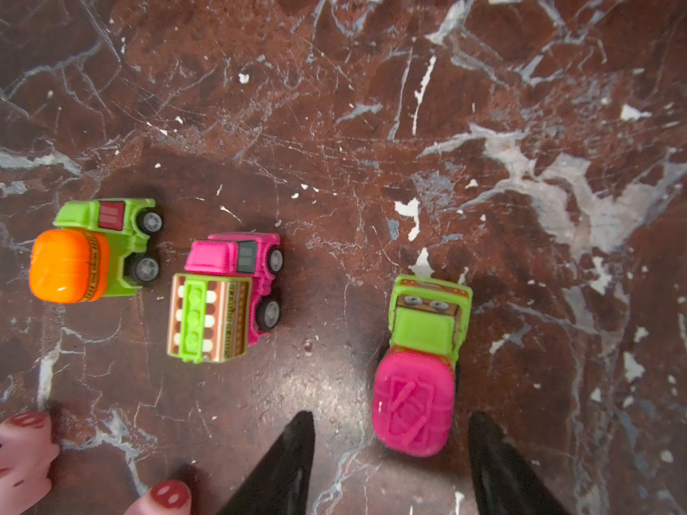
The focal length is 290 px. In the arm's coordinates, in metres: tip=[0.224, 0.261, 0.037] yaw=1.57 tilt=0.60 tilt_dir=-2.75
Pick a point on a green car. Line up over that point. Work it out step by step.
Green car: at (421, 356)
Where the gripper would land: (383, 425)
Offset right in the picture ≈ 0.012 m
Offset up in the picture ≈ 0.021 m
Picture right, in the arm's axes = (cos(yaw), sin(yaw)) = (cos(1.57), sin(1.57)) = (0.001, 1.000)
Picture up, in the arm's axes = (-sin(yaw), cos(yaw)) = (-1.000, 0.001)
Move = offset right * picture right + offset up * picture up = 0.012 * (0.001, 1.000) + 0.021 * (-1.000, 0.001) = (-0.021, 0.012) m
Goal = tip + move = (0.224, 0.261) + (-0.021, 0.012) = (0.203, 0.273) m
Length of the move = sqrt((-0.021)^2 + 0.012^2) = 0.024 m
Lined up already (within 0.02 m)? 0.024 >= 0.02, so no
